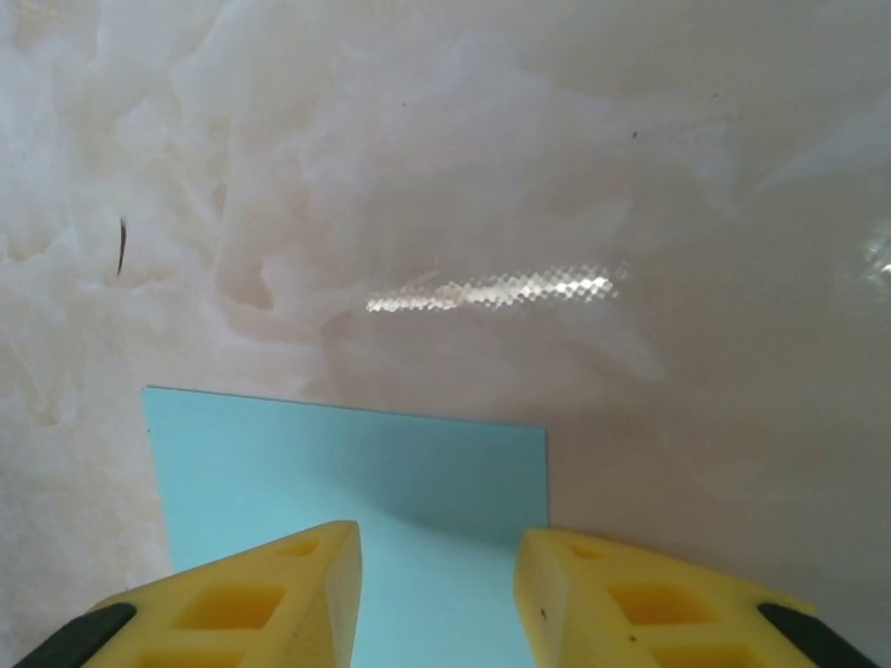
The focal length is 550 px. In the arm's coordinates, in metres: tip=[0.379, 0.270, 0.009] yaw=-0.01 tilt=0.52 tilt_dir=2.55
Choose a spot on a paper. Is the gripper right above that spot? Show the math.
Paper: at (443, 494)
Where the gripper would land: (458, 535)
Gap right in the image: about -0.003 m
Gap up in the image: about 0.007 m
Image right, in the arm's axes = (cos(yaw), sin(yaw)) = (cos(-0.01), sin(-0.01)) = (1.000, -0.010)
Image up, in the arm's axes = (-sin(yaw), cos(yaw)) = (0.010, 1.000)
Move = gap right * image right + gap up * image up = -0.003 * (1.000, -0.010) + 0.007 * (0.010, 1.000) = (-0.003, 0.007) m
Goal = tip + move = (0.379, 0.270) + (-0.003, 0.007) = (0.376, 0.277) m
Distance to move = sqrt((-0.003)^2 + 0.007^2) = 0.008 m
Lined up (within 0.02 m)? 0.008 < 0.02, so yes
